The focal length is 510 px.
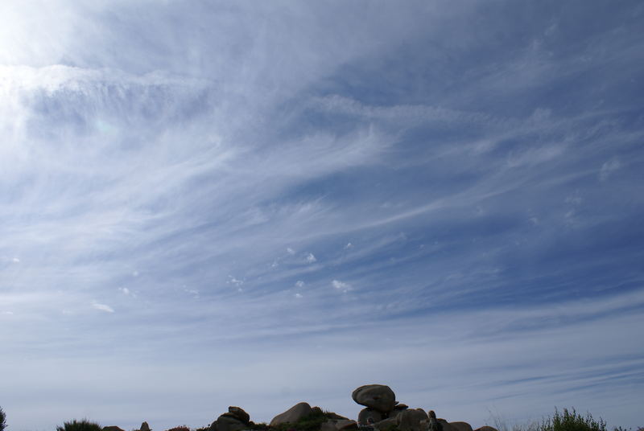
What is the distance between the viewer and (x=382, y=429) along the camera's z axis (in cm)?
3406

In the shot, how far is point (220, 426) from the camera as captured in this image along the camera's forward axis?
36.1 metres

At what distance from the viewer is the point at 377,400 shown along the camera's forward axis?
129 ft

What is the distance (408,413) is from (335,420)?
6.02 m

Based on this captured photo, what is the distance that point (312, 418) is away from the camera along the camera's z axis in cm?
3816

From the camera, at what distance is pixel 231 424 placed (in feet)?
120

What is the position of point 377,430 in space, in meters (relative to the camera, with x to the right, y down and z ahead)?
(3.71, 14.29, 33.56)

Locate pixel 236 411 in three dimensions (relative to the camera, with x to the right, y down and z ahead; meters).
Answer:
(-6.43, 14.69, 37.91)

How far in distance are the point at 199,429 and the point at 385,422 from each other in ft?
44.3

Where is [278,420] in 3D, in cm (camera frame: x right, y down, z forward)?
(-333, 1585, 3912)

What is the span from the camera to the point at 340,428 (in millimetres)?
34594

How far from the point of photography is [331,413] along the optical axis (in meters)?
40.0

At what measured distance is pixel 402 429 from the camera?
33.7m

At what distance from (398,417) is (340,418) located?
20.0 ft

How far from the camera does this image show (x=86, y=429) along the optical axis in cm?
3288
